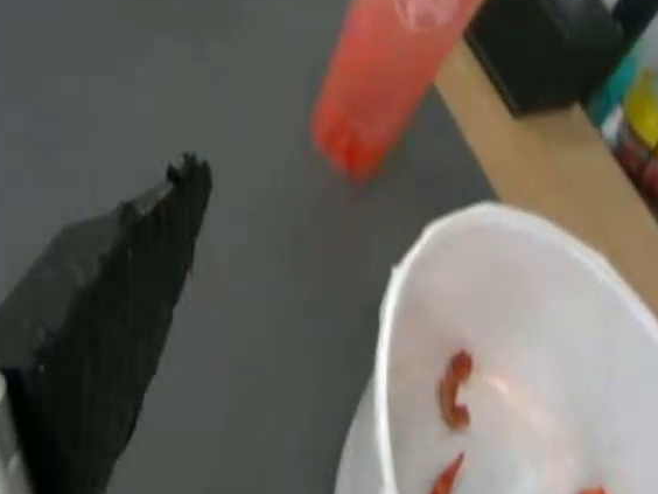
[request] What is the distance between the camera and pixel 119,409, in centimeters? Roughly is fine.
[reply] About 10 centimeters from the camera.
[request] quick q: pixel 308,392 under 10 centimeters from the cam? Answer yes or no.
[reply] no
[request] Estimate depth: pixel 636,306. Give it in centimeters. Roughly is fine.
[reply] It's 32 centimeters away.
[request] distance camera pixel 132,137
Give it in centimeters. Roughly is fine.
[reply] Approximately 36 centimeters.
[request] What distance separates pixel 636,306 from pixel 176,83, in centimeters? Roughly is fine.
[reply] About 32 centimeters.
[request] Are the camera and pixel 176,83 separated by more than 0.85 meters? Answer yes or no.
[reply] no
